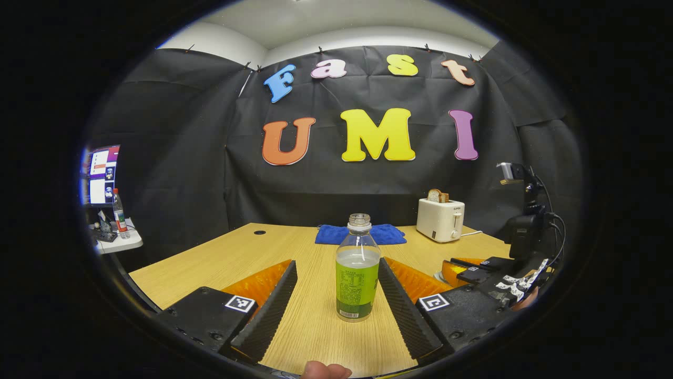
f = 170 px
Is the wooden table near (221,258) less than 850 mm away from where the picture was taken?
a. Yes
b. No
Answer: a.
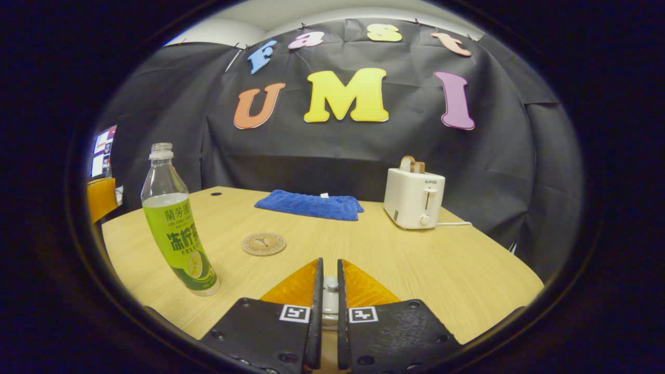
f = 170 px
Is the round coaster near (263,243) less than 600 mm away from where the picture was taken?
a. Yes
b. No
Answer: a.
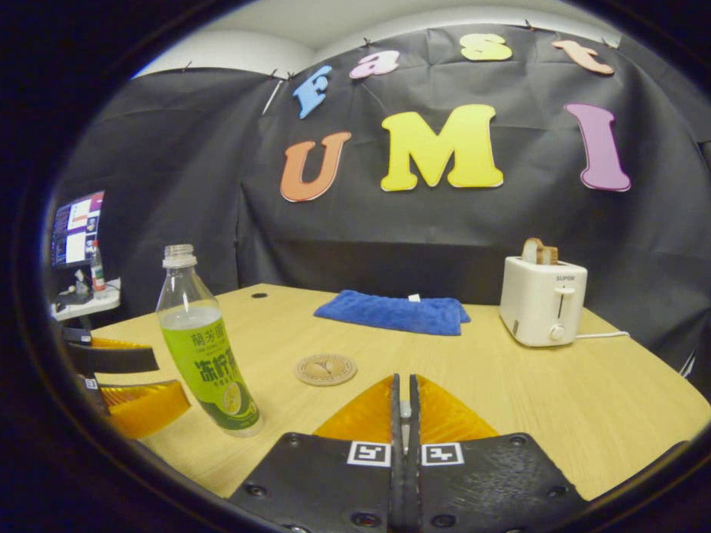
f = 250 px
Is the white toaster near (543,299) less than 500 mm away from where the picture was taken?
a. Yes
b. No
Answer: a.
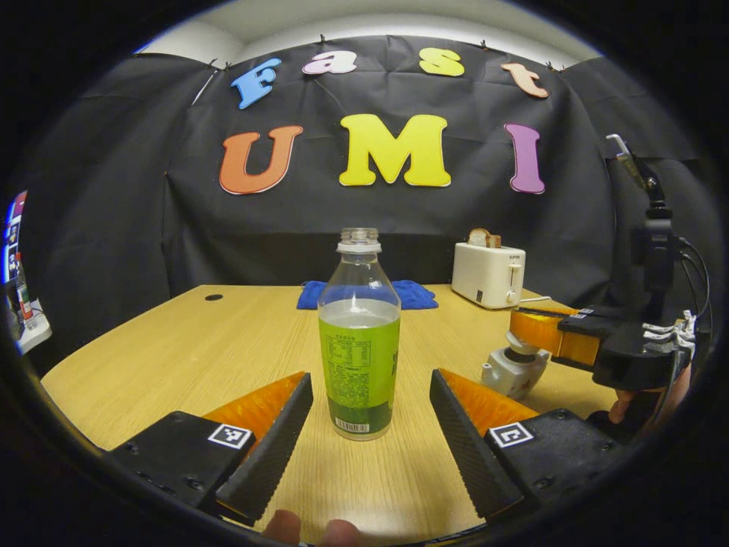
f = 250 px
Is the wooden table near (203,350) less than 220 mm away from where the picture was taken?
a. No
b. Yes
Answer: a.
